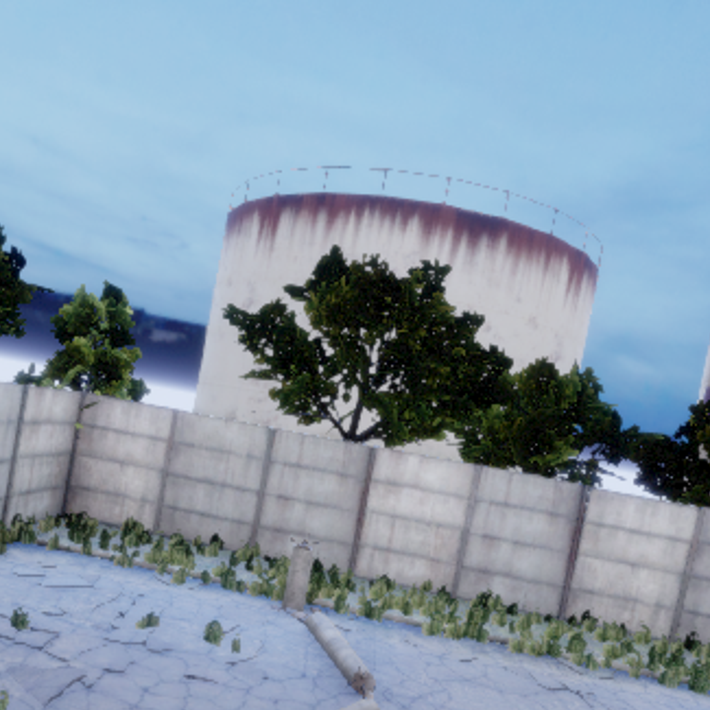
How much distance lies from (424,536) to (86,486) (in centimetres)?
997

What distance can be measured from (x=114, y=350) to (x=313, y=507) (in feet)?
25.9

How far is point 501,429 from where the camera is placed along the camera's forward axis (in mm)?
25239

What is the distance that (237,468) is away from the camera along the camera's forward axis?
19.5 m

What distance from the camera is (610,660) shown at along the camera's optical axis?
14740 mm

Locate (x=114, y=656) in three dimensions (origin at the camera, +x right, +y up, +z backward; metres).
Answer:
(-3.74, -4.72, -10.08)

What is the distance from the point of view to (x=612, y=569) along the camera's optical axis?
1889 centimetres

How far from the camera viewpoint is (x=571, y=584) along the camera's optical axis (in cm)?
1891

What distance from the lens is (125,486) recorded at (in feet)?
64.6

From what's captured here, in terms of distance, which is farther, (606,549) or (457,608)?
(606,549)

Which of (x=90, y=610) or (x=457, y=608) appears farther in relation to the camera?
(x=457, y=608)

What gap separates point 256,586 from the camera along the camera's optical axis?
15.2 metres

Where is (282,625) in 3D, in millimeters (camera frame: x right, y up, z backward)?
(-1467, -5519, -13435)

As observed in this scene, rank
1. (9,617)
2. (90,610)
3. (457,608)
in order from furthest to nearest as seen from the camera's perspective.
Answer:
1. (457,608)
2. (90,610)
3. (9,617)

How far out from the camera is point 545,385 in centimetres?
2694

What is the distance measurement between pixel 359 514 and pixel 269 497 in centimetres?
259

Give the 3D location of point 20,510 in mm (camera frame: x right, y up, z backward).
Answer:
(-8717, -4099, -17135)

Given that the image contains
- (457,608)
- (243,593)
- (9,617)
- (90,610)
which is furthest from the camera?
(457,608)

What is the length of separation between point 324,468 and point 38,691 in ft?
37.8

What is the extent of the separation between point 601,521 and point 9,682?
601 inches

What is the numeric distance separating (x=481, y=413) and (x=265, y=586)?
15.2 metres

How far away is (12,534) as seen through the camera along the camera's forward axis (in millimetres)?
15575

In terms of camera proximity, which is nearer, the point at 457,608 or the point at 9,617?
the point at 9,617
